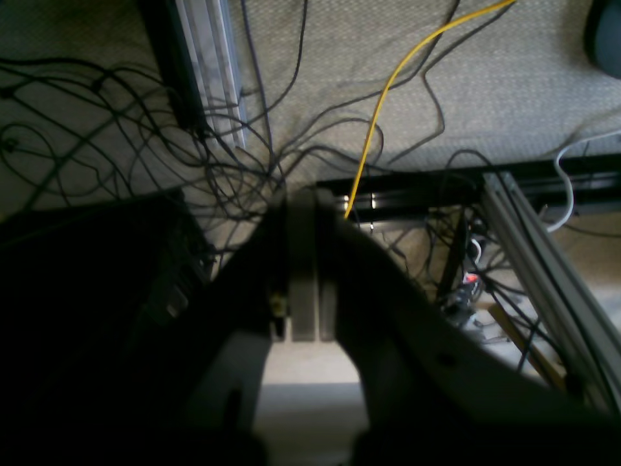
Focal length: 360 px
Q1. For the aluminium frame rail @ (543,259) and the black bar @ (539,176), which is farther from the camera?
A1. black bar

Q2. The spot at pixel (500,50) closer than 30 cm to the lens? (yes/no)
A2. No.

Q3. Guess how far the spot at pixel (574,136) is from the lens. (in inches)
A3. 28.0

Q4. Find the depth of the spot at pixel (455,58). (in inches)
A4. 23.8

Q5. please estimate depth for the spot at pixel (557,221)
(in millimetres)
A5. 783

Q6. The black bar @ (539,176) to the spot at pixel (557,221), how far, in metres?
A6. 0.123

